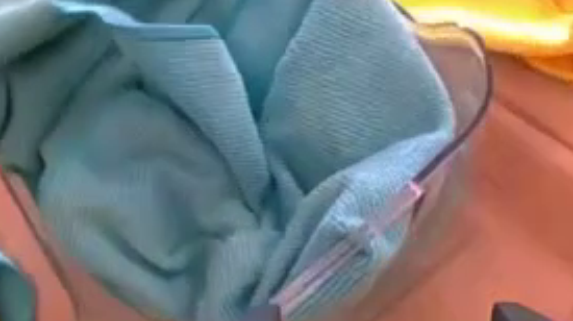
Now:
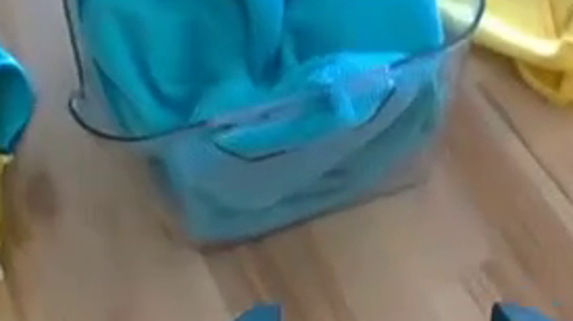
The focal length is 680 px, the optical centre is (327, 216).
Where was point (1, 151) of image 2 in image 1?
out of view
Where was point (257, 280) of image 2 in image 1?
out of view
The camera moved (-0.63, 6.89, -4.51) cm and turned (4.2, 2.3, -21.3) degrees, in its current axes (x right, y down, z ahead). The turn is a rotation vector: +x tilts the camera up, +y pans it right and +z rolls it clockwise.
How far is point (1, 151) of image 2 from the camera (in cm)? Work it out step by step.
In image 1: out of view, so can't triangulate
Depth by eye ≈ 37.4 cm
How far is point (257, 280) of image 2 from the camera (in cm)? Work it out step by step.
In image 1: out of view, so can't triangulate
Depth by eye ≈ 32.9 cm
